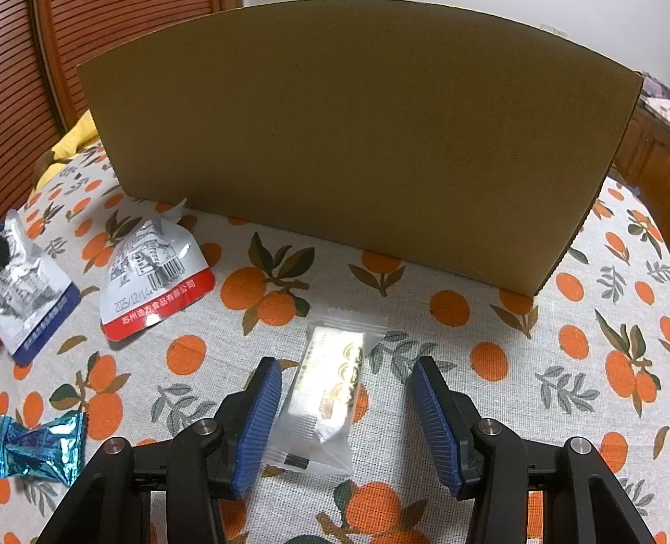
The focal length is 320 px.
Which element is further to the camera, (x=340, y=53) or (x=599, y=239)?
(x=599, y=239)

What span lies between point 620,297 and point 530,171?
12.5 centimetres

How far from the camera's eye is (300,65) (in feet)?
0.331

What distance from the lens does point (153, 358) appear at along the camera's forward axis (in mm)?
129

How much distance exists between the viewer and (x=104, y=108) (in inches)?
5.95

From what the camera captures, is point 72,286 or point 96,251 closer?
point 72,286

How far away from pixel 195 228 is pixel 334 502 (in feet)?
0.554

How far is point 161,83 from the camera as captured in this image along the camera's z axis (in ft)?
0.409

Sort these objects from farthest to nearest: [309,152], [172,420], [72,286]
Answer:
[72,286] → [309,152] → [172,420]

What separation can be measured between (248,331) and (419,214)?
3.62 inches

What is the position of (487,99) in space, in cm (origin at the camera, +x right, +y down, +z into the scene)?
(5.0, -5.8, 8.6)

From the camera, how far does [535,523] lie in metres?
0.074

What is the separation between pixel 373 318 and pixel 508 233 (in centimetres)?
7.1

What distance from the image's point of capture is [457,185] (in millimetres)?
117

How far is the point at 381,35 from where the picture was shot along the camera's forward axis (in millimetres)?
83

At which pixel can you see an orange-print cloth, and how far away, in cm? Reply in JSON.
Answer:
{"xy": [562, 356], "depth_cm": 12.1}

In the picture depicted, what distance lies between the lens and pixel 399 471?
0.097 m

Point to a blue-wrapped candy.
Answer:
(38,446)

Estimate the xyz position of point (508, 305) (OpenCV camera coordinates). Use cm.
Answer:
(8.6, 1.6, 14.2)
